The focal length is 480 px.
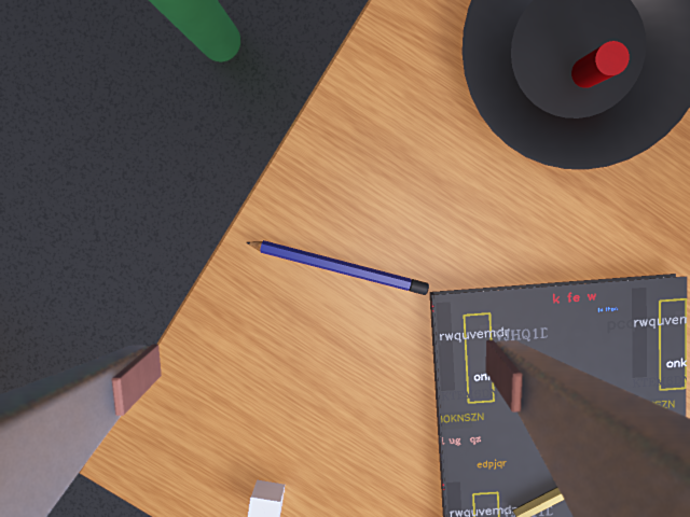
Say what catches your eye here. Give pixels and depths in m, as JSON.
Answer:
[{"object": "book", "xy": [562, 325], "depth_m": 0.312}, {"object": "plate", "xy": [542, 89], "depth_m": 0.301}, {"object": "cylinder", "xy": [601, 65], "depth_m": 0.270}, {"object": "pencil", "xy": [341, 266], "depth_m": 0.314}, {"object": "block", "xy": [266, 499], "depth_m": 0.323}]

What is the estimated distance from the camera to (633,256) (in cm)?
31.7

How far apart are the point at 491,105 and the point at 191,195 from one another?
2.990 feet

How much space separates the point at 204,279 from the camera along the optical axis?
32.5cm

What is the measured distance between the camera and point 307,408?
0.335 meters

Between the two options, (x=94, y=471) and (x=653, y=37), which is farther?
(x=94, y=471)

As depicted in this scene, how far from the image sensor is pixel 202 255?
3.636ft

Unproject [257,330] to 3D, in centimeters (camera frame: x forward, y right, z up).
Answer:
(32.9, -6.0, -4.9)

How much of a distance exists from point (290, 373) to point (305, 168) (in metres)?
0.140

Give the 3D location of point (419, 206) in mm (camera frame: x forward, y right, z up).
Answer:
(316, 49, 34)

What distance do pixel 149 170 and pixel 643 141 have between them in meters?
1.017

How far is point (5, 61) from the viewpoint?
1.064m

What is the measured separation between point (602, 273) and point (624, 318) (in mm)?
32

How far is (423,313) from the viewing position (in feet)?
1.066

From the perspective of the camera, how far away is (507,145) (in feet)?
1.017

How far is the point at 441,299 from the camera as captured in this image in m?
0.311

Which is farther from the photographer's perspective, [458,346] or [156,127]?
[156,127]

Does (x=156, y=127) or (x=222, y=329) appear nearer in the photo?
(x=222, y=329)
